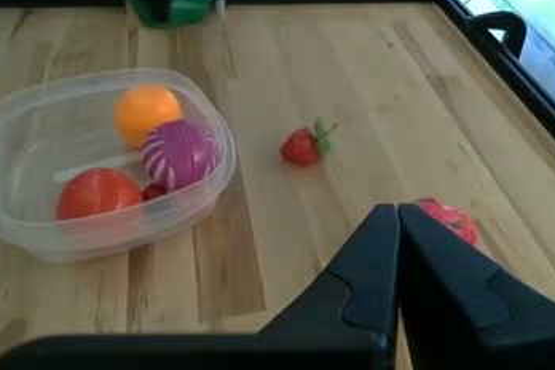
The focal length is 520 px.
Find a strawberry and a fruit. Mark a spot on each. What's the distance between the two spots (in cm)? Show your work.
Strawberry: pixel (305, 145), depth ≈ 45.8 cm
Fruit: pixel (181, 150), depth ≈ 38.0 cm
Gap across the image ≈ 8.4 cm
Depth gap = 45.8 - 38.0 = 7.8 cm
Distance = √(gap across the image² + depth gap²) = √(8.4² + 7.8²) = 11.5 cm
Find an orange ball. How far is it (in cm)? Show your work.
Location: (149, 104)
Edges: (119, 129), (170, 92)
Size in the image = √((170 - 119)² + (129 - 92)²) = 63 px
Actual size ≈ 5.1 cm
Distance = focal length · actual size / size in the image = 520 · 5.1 / 63 = 42.1 cm
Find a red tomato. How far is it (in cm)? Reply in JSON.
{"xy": [99, 192], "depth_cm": 34.6}
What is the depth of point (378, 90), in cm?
58.3
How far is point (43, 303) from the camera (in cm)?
33.1
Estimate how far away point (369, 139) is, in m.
0.51
